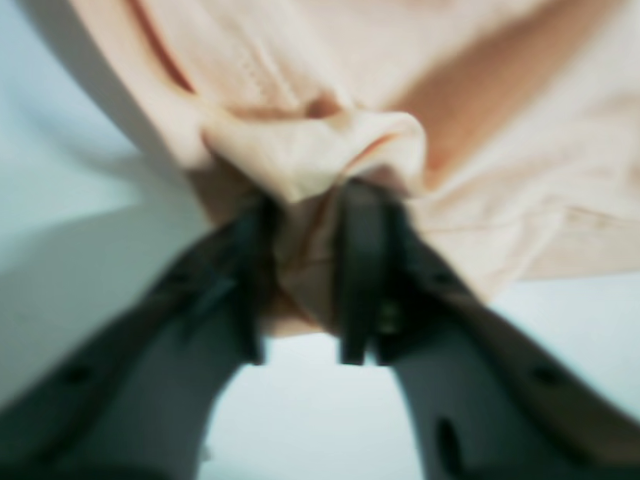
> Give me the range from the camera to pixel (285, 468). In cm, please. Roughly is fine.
13 centimetres
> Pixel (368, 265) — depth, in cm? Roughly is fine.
9 centimetres
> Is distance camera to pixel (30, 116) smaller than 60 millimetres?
No
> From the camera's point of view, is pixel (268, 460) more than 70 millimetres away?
Yes
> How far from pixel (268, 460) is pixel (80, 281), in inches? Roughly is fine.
3 inches
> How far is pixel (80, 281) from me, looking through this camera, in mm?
100 millimetres
